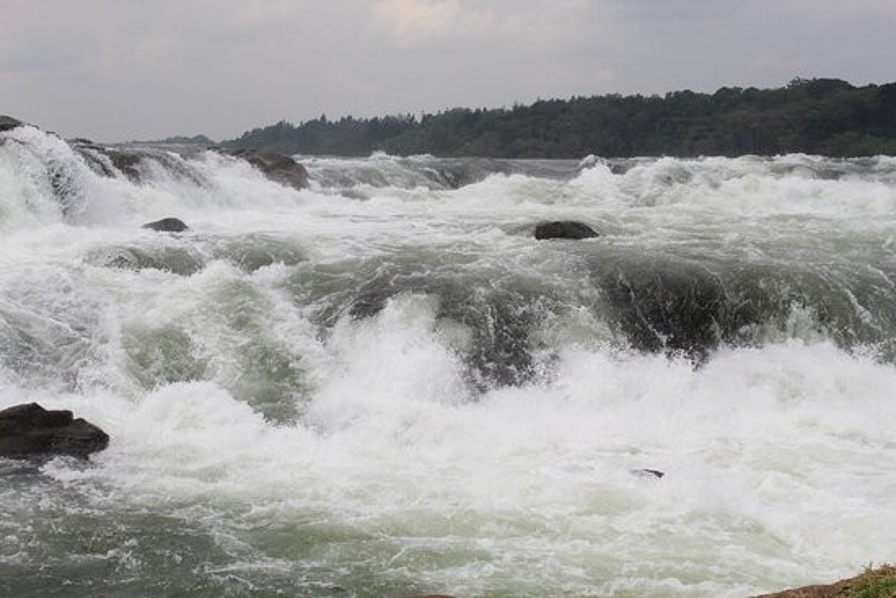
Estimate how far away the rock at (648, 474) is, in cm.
818.8
